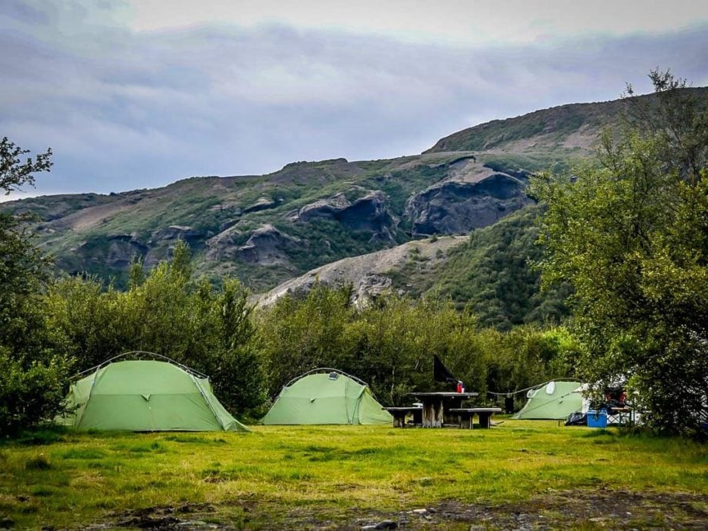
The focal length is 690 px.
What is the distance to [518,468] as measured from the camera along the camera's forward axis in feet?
51.3

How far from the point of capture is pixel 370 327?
5043 centimetres

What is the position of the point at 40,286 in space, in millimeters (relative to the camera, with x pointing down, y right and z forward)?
(697, -10366, 23006)

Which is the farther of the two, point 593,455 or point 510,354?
point 510,354

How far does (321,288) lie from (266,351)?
11.5 meters

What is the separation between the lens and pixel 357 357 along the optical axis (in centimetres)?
4997

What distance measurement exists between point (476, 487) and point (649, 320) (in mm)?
8160

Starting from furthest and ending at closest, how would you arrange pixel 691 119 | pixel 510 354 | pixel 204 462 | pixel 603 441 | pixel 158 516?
pixel 510 354, pixel 691 119, pixel 603 441, pixel 204 462, pixel 158 516

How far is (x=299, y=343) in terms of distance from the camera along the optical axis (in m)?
47.3

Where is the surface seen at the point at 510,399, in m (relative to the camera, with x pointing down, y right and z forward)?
(11.67, 13.63, 60.43)

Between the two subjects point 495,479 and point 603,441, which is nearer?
point 495,479

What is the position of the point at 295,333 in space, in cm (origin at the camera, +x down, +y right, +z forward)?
(467, -398, 4733)

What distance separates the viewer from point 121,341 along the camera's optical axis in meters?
33.3

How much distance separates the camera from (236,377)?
35937 mm

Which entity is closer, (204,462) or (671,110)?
(204,462)

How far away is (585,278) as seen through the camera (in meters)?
20.2

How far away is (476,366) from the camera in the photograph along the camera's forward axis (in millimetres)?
55919

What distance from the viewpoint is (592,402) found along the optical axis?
2165 cm

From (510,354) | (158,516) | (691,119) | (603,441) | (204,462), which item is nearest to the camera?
(158,516)

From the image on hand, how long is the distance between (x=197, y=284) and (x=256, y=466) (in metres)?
29.8

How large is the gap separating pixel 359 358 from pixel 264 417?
14.8m

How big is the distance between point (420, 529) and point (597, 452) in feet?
38.7

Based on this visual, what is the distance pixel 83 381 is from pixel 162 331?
8.69m
